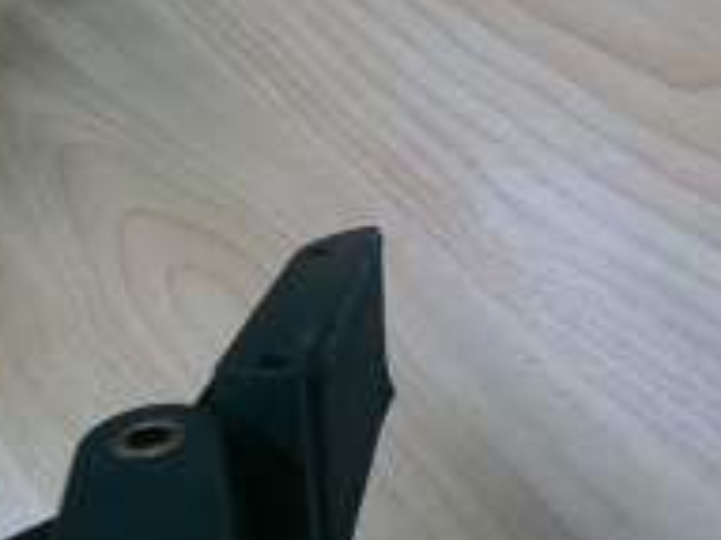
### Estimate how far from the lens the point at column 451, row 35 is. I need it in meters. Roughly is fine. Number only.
0.21

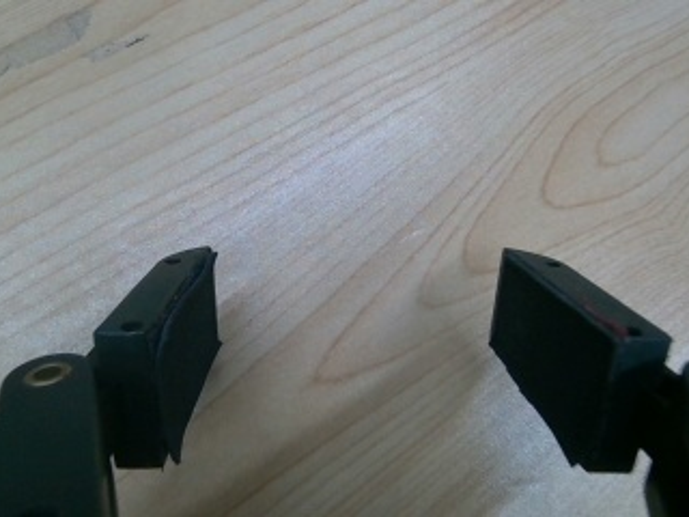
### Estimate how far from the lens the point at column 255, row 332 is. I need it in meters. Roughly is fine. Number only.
0.11

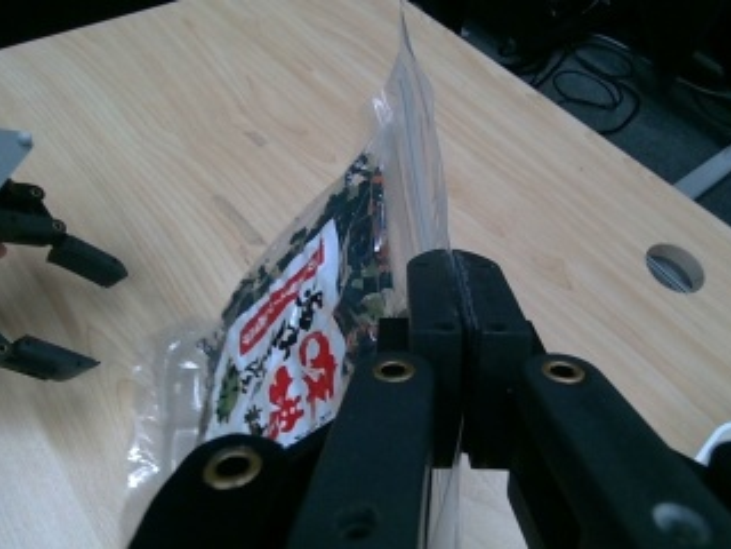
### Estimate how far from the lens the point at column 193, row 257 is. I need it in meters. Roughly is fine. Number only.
0.37

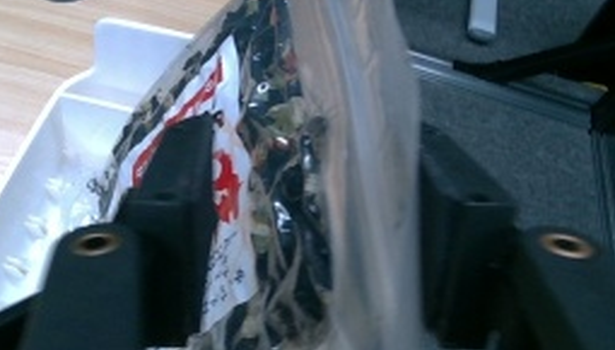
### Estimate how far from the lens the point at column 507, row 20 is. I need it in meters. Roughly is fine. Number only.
1.40

